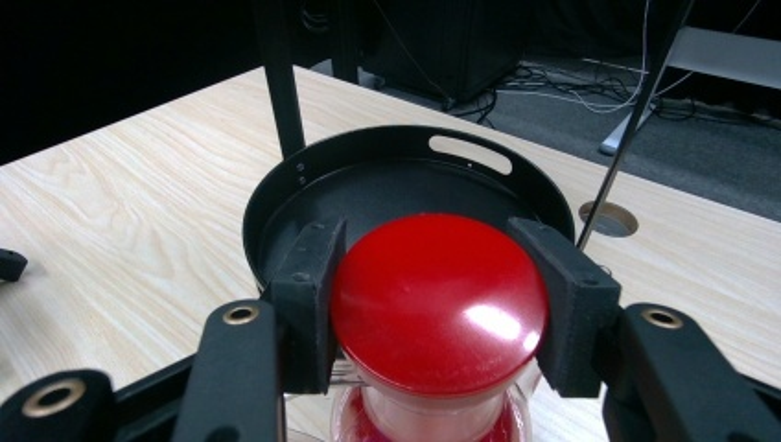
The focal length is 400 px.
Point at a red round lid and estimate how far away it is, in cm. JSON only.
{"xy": [441, 301], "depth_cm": 7.8}
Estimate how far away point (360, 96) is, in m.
0.555
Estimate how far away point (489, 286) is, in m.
0.081
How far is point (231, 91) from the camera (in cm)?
57.0
